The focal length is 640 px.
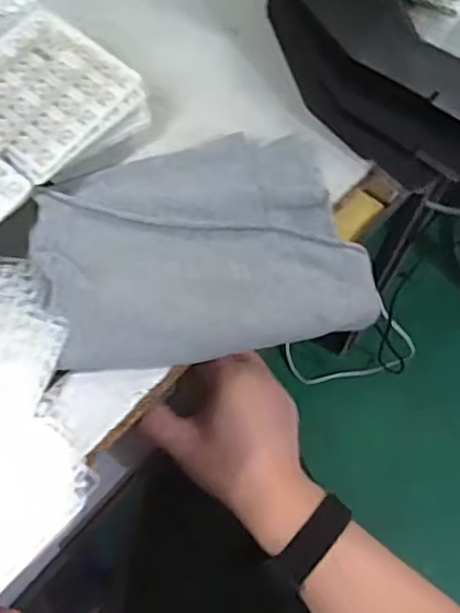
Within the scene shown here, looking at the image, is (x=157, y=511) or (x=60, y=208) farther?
(x=157, y=511)

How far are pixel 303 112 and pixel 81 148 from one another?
0.431 ft

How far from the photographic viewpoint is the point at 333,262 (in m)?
0.347

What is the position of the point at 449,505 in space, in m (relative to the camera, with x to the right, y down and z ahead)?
(0.440, 0.399, 1.293)

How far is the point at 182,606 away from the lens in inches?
23.46

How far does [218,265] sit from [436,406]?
1.066m

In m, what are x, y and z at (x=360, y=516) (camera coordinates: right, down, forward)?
(0.286, 0.459, 1.411)

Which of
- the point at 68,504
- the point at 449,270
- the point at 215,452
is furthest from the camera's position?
the point at 449,270

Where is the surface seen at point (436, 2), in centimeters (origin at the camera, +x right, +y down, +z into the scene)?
(11.6, -17.1, 36.4)

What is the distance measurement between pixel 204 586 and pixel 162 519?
0.072m

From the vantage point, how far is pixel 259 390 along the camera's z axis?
1.397 ft

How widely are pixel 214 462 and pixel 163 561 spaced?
243mm

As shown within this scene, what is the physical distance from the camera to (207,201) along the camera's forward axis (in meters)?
0.354

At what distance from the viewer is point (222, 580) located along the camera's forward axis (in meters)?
0.605

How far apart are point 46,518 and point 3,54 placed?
0.251 meters

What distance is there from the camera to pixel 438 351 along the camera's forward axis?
1.280 meters

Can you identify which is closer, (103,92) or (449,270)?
(103,92)

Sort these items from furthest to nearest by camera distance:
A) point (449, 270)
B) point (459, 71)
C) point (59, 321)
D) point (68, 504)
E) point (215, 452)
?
point (449, 270), point (215, 452), point (459, 71), point (59, 321), point (68, 504)

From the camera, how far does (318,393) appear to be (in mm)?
1406

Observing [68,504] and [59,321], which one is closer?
[68,504]

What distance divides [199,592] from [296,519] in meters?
0.243

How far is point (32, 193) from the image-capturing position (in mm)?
339

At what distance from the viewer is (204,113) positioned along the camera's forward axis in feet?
1.278
